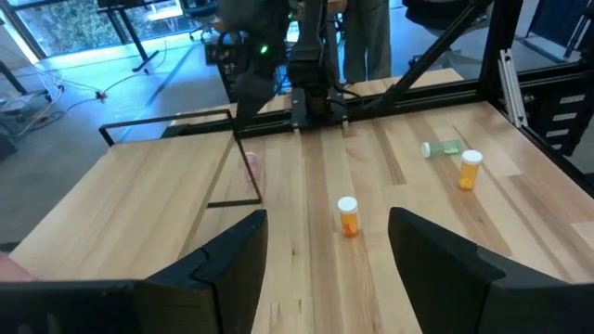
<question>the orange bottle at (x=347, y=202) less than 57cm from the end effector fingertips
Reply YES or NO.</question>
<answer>YES</answer>
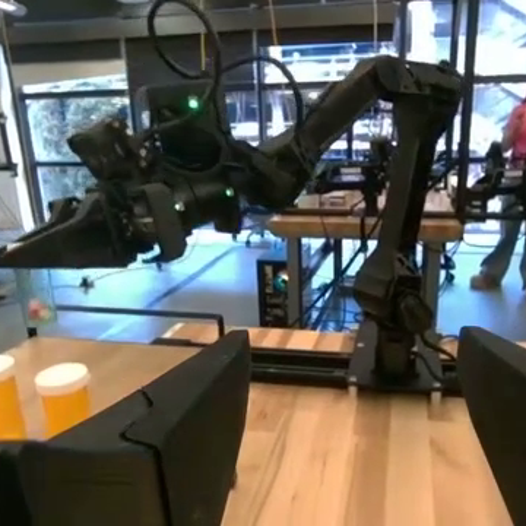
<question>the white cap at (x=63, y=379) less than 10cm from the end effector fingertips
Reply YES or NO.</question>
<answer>NO</answer>
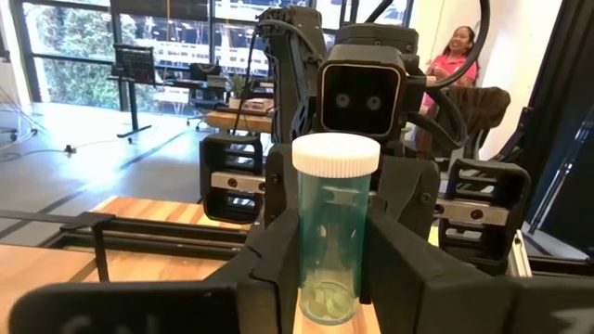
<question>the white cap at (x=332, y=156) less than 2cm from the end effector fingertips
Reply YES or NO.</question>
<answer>NO</answer>
